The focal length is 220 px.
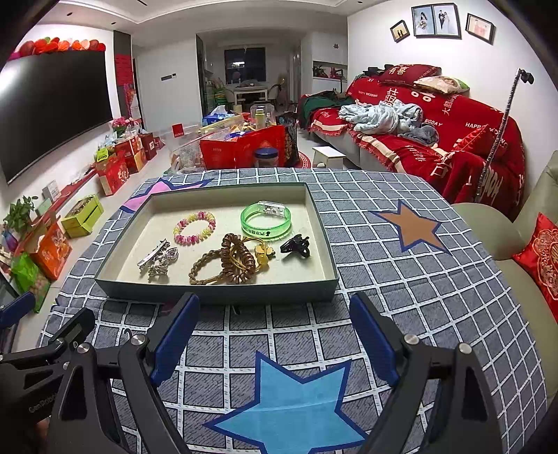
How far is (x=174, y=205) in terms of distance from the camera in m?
0.362

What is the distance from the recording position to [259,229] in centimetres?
28.7

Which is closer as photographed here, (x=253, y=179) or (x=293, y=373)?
(x=293, y=373)

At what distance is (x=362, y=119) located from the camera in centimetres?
132.6

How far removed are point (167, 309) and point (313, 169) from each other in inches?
16.49

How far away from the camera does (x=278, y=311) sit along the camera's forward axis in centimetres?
21.3

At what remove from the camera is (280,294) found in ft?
0.682

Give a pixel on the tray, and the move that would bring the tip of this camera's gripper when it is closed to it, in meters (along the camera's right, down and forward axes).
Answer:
(216,297), offset (-0.060, 0.023, 0.080)

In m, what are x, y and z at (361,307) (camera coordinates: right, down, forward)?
(0.040, 0.032, 0.089)

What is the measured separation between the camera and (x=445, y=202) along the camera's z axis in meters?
0.379

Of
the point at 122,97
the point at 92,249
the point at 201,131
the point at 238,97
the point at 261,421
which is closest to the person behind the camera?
the point at 261,421

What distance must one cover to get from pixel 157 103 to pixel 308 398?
5.203 metres

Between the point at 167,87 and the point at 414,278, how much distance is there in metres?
5.145

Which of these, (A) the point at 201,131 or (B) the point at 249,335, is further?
(A) the point at 201,131

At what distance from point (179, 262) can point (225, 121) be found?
3.136 feet

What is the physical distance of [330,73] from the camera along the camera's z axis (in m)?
3.561

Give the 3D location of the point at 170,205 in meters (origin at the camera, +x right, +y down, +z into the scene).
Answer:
(-0.191, -0.061, 0.361)

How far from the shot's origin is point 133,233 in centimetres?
29.7
